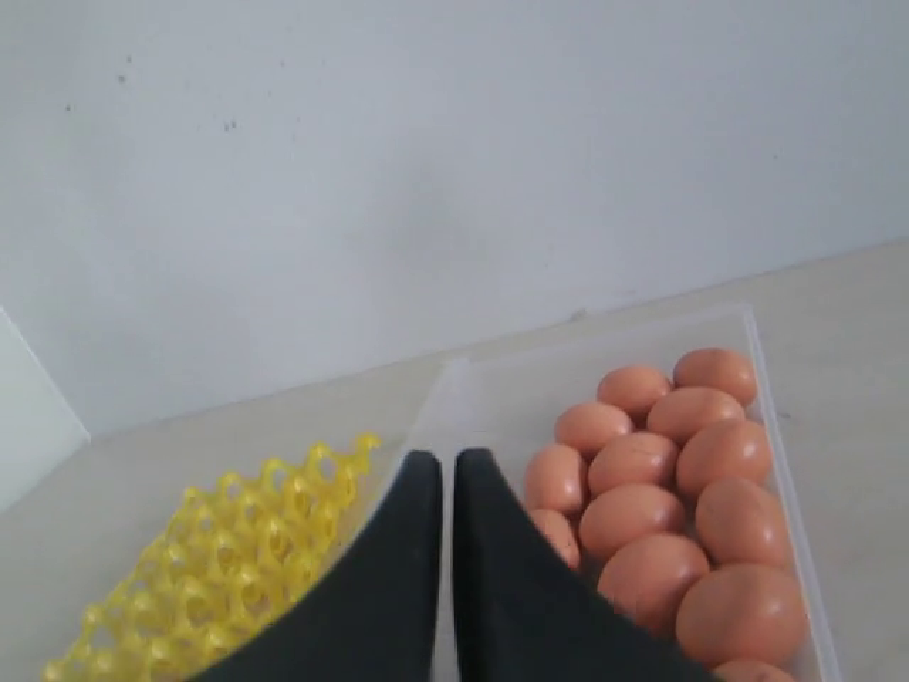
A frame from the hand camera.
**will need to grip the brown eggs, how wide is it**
Roughly 1.2 inches.

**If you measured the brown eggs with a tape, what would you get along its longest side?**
Roughly 2.3 inches.

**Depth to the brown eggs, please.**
Roughly 15.6 inches.

